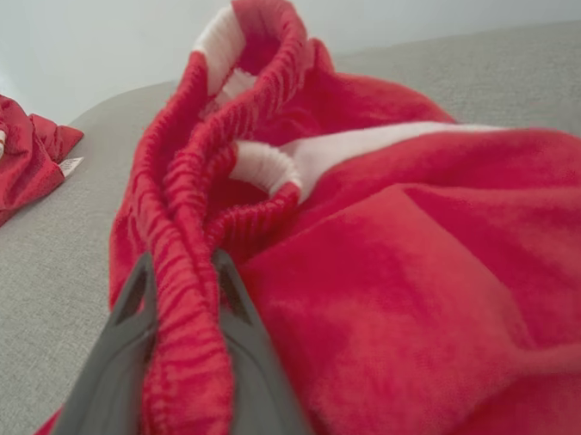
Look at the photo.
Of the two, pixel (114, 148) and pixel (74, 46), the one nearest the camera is pixel (114, 148).
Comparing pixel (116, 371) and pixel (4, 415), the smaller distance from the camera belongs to pixel (116, 371).
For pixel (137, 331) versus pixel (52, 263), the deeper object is pixel (52, 263).
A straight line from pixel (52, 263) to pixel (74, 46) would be 66.0 centimetres long.
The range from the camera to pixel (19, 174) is 31.8 centimetres.
